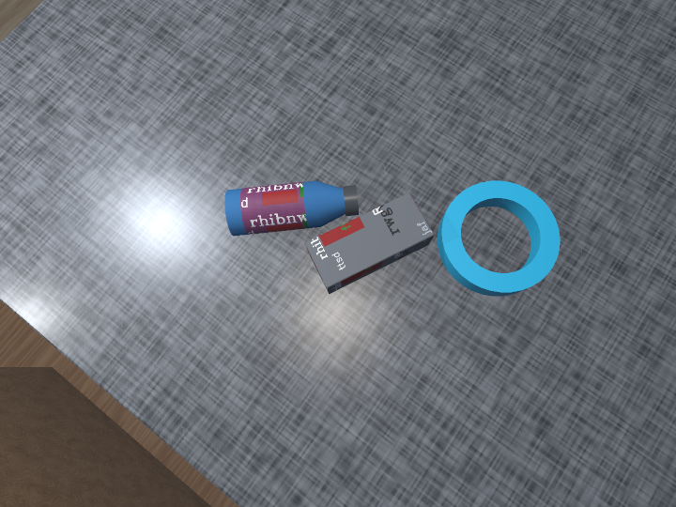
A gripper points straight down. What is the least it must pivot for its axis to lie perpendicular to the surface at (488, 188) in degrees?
0

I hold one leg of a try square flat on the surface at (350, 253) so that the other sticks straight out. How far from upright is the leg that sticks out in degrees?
0

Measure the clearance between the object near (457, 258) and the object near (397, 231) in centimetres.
1

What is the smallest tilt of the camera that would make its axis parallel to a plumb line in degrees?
14

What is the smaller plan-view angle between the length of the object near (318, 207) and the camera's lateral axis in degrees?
6

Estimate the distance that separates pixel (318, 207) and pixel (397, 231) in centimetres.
8

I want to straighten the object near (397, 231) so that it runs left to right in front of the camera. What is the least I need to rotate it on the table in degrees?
26

